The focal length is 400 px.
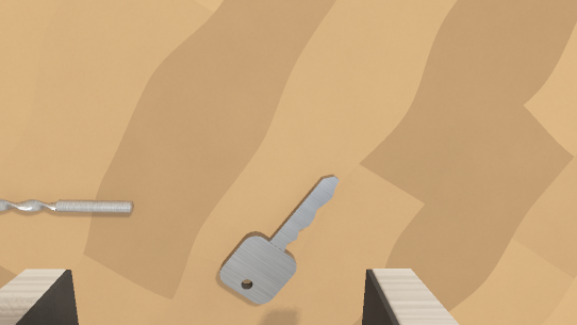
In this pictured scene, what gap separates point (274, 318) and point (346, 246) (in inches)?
1.51

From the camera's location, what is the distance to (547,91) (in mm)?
134

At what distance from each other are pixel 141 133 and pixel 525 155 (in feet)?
0.42

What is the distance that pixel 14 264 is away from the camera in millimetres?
131

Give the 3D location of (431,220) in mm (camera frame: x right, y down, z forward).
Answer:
(51, 20, 143)

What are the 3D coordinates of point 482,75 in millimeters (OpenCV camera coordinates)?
(62, -28, 131)

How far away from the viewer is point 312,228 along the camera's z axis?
0.457ft

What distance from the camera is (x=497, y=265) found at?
0.15 metres

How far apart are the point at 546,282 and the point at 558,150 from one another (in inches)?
2.07

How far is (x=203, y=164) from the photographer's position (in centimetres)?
12.9

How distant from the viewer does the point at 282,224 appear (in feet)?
0.45

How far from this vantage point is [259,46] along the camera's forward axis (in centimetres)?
12.1

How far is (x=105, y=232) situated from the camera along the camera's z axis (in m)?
0.13

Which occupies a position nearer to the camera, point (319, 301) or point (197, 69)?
point (197, 69)

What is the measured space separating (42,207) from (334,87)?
0.328ft

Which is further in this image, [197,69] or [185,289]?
[185,289]

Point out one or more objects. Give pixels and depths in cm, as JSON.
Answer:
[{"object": "key", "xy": [271, 253], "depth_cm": 13.6}]
